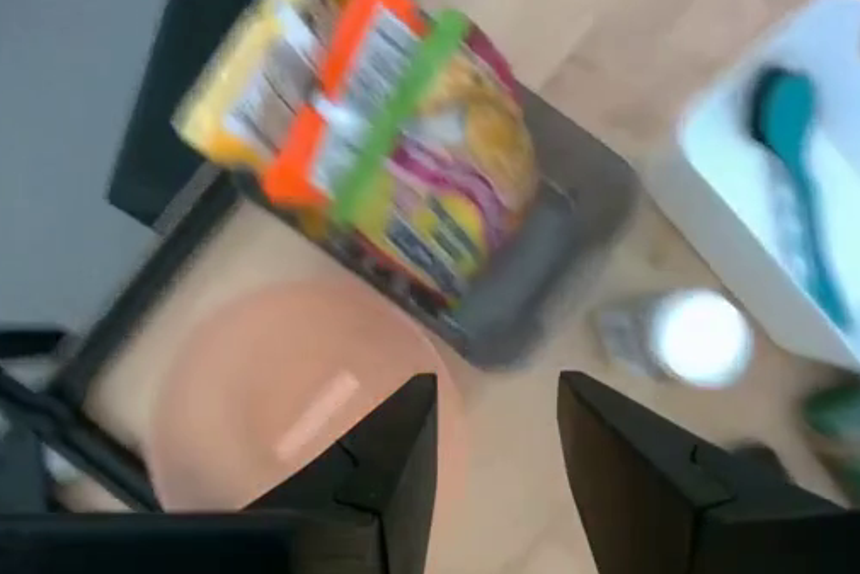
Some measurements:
Prompt: The grey bin at (549, 261) on the left side of the tool?
Response: no

Prompt: Teleop check — nudging the hand 9 centimetres forward, would it still be short of the grey bin at (549, 261)?
Response: yes

